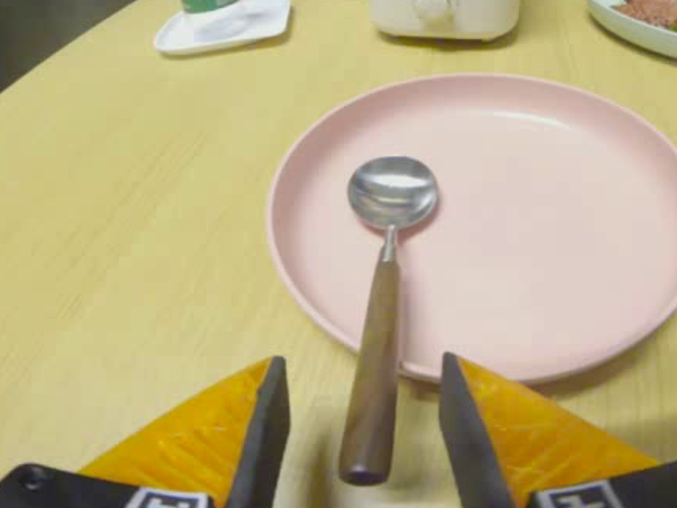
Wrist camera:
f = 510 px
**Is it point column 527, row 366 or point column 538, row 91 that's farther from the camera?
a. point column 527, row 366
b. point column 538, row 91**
b

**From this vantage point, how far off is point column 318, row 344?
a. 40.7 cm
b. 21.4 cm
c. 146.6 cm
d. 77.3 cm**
b

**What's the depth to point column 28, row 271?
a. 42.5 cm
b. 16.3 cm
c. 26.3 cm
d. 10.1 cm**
c

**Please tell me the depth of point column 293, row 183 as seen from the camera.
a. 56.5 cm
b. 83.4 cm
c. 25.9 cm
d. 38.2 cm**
c

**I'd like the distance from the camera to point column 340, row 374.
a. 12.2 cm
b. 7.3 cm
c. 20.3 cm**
c

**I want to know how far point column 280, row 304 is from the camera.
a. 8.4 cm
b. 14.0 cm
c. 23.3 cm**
c

